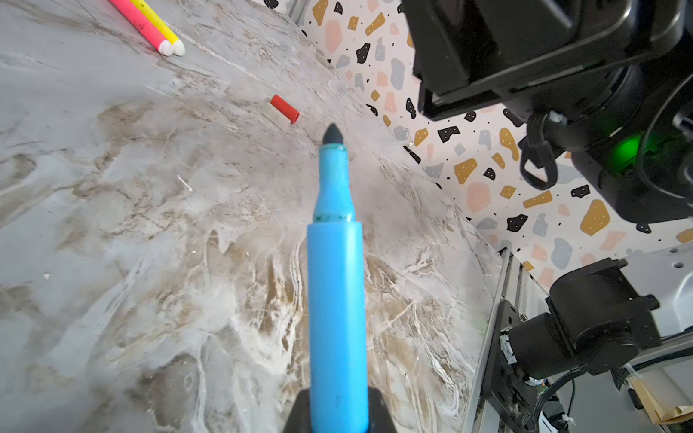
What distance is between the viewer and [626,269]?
29.6 centimetres

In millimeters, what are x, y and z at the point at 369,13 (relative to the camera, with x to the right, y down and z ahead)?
(52, -418, 692)

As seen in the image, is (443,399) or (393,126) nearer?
(443,399)

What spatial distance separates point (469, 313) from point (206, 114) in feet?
1.283

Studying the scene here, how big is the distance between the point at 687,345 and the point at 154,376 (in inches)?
31.32

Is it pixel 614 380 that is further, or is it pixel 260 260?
pixel 614 380

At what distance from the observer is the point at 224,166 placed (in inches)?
11.20

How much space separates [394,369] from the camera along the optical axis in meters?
0.250

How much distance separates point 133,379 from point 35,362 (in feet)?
0.134

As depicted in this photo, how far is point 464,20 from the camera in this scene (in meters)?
0.121

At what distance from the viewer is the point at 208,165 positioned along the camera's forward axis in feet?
0.897

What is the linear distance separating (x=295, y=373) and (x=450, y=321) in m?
0.220

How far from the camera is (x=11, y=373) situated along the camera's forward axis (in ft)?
0.406

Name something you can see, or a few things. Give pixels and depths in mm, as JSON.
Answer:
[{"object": "red cap", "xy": [285, 109], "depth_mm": 405}, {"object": "yellow pen", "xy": [150, 14], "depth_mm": 345}, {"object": "blue pen", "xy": [335, 294], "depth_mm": 66}]

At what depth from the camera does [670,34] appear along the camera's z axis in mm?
101

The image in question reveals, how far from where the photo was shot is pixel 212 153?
28.5cm

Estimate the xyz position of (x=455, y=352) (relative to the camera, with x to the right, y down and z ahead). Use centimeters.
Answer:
(12.3, 14.4, 31.6)

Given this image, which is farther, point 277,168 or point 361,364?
point 277,168
